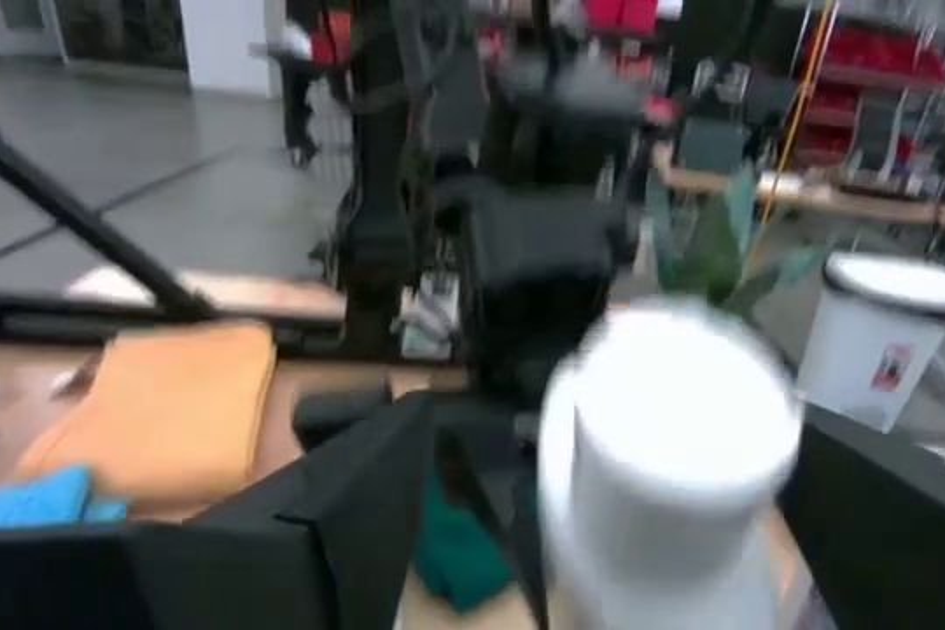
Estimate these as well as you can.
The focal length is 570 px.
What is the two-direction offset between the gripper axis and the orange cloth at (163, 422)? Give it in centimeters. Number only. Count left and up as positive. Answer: [30.4, -16.9]
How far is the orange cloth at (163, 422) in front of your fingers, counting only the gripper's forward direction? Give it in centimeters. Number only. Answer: 27.5
